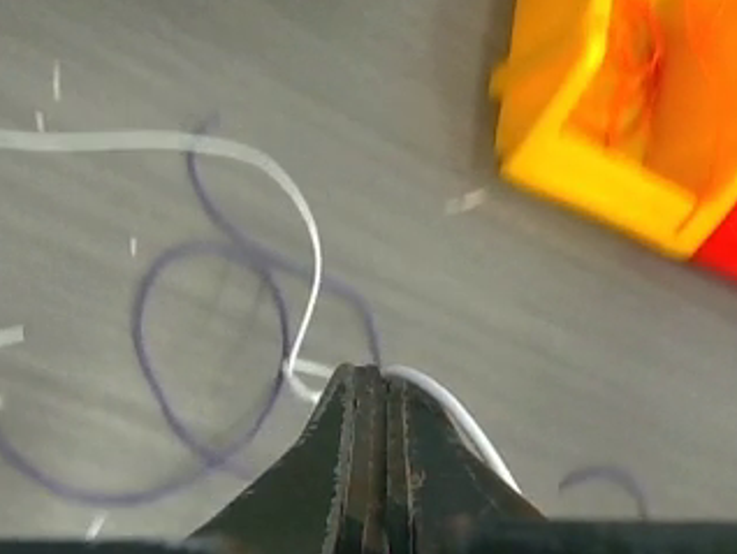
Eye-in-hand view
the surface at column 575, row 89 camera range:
39 centimetres
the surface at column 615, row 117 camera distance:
48 centimetres
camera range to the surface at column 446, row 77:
44 centimetres
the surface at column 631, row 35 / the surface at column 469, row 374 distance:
23 centimetres
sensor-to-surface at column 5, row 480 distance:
30 centimetres
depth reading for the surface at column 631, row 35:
50 centimetres
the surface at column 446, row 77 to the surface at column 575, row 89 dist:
7 centimetres
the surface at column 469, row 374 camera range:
41 centimetres
